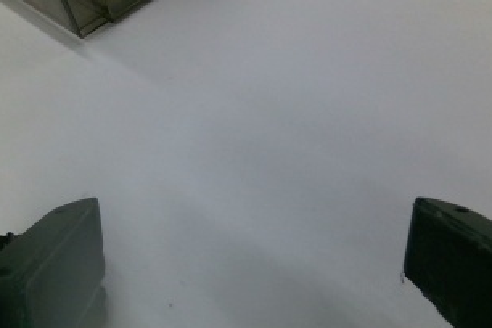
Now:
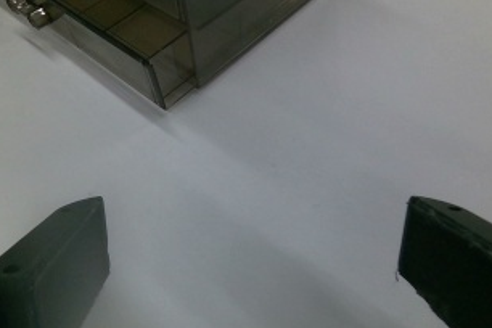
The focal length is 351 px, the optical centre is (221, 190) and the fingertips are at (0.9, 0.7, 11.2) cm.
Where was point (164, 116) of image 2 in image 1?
[82, 44]
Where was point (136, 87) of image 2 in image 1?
[55, 20]
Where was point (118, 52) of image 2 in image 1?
out of view
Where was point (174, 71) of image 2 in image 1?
[91, 8]
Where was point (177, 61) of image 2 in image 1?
[94, 0]
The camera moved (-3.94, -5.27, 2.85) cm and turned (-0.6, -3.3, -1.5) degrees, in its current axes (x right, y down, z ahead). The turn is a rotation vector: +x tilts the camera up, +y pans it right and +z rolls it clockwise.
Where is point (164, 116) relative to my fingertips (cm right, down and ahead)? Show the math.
Match in image 1: (82, 44)
Lens distortion: small
Corrected for the turn = (82, 44) rotated by (0.6, 3.3, 1.5) degrees = (108, 39)
Shift in y = 39 - 116 = -77 px
Pixels from centre = 39 - 190 = -151 px
Depth = (focal length * move down - pixels from centre * move ahead) / shift = (351 * (-5.27) - (-151) * 2.85) / (-77) = (-1849.77 - (-430.35)) / (-77) = -1419.42 / (-77) = 18.4 cm
Right of the camera = (x - centre x) * depth / focal length = (164 - 221) * 18.4 / 351 = -3.0 cm
Down from the camera = (y - centre y) * depth / focal length = (116 - 190) * 18.4 / 351 = -3.9 cm
From the fingertips = (right, down, depth) - fingertips = (-3.0, -3.9, 18.4) - (0.9, 0.7, 11.2) = (-3.9, -4.6, 7.2) cm
Would closing now pinch that exact spot? no
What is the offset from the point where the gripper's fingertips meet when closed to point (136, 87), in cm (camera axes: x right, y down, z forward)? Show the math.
Match in image 1: (55, 20)
Lens distortion: small
Corrected for the turn = (55, 20) rotated by (0.6, 3.3, 1.5) degrees = (83, 16)
Shift in y = 16 - 87 = -71 px
Pixels from centre = 16 - 190 = -174 px
Depth = (focal length * move down - pixels from centre * move ahead) / shift = (351 * (-5.27) - (-174) * 2.85) / (-71) = (-1849.77 - (-495.9)) / (-71) = -1353.87 / (-71) = 19.1 cm
Right of the camera = (x - centre x) * depth / focal length = (136 - 221) * 19.1 / 351 = -4.6 cm
Down from the camera = (y - centre y) * depth / focal length = (87 - 190) * 19.1 / 351 = -5.6 cm
From the fingertips = (right, down, depth) - fingertips = (-4.6, -5.6, 19.1) - (0.9, 0.7, 11.2) = (-5.5, -6.3, 7.9) cm
Would closing now pinch that exact spot? no
